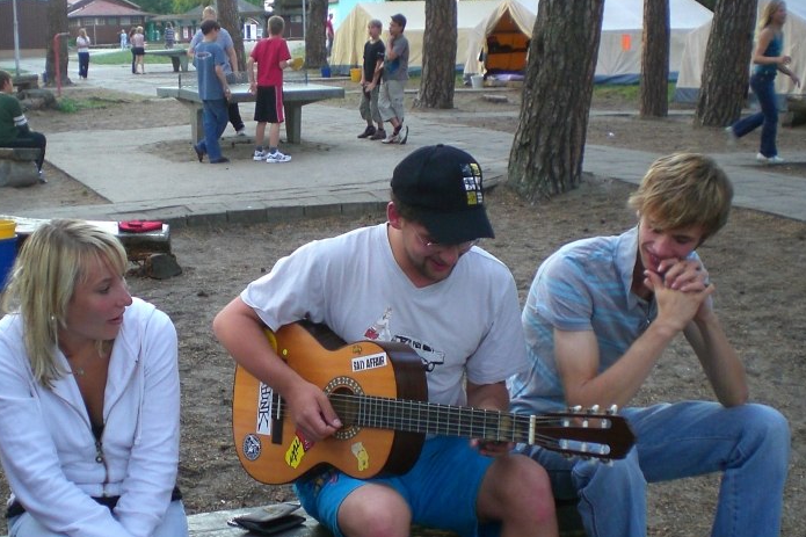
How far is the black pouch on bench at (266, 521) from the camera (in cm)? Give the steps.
Endpoints: (230, 526), (299, 505)
True span: about 19.8 cm
Apparent span = sqrt((299 - 230)^2 + (526 - 505)^2) = 72 px
Focal length: about 1070 px
Distance from the camera = focal length * true span / apparent span = 1070 * 19.8 / 72 = 294.2 cm
